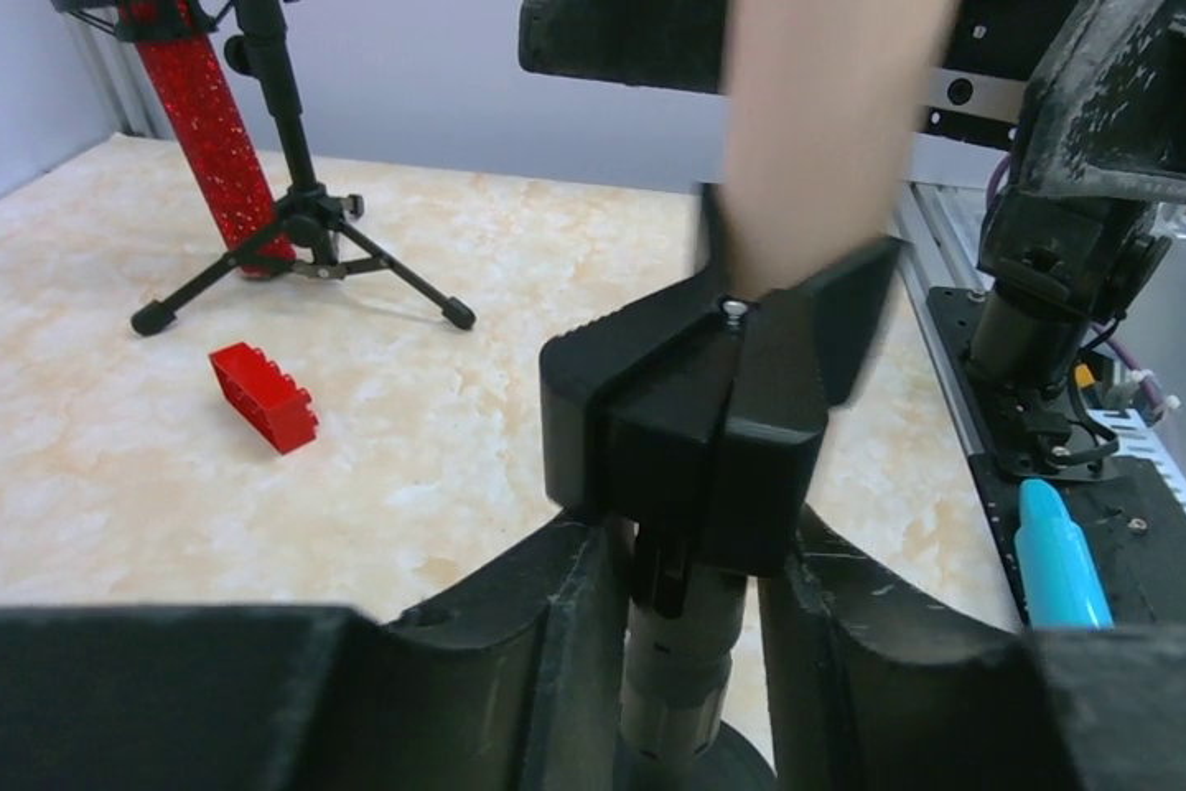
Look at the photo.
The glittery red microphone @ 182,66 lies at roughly 40.8 cm from the camera.
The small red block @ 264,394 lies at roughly 36.3 cm from the camera.
